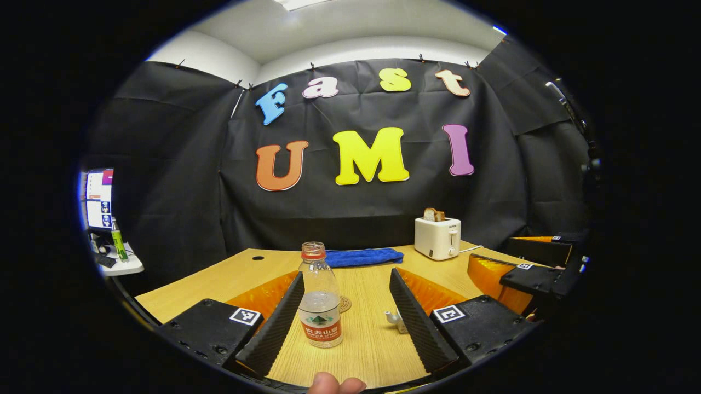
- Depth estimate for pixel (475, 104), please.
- ~66 cm
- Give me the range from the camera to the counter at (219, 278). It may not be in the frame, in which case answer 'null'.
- ~37 cm
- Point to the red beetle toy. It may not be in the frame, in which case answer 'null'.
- null
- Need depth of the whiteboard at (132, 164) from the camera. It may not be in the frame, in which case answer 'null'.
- null
